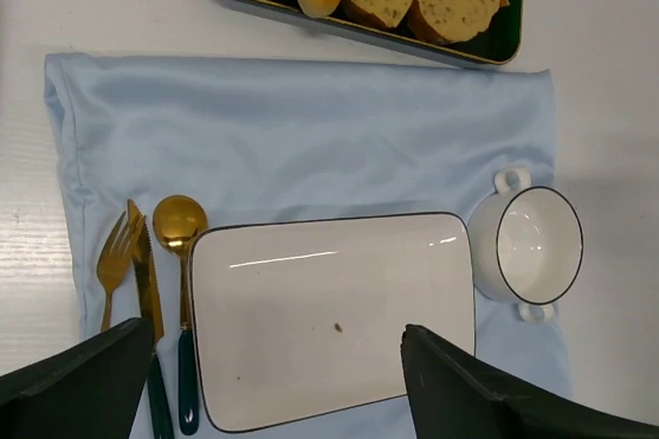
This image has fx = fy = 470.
The answer for where the light blue cloth @ (266, 141) is vertically in the image relative to the bread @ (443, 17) is down.
With the white rectangular plate @ (304, 307) and the dark green tray @ (496, 46) compared, the object at the greater distance from the fingertips is the dark green tray.
In the frame, the white two-handled cup relative to the light blue cloth @ (266, 141) is on the right.
The vertical direction in the picture that takes the light blue cloth @ (266, 141) to the white two-handled cup is down.
For the bread to get to the white rectangular plate @ (304, 307), it must be dragged across the image to the left.
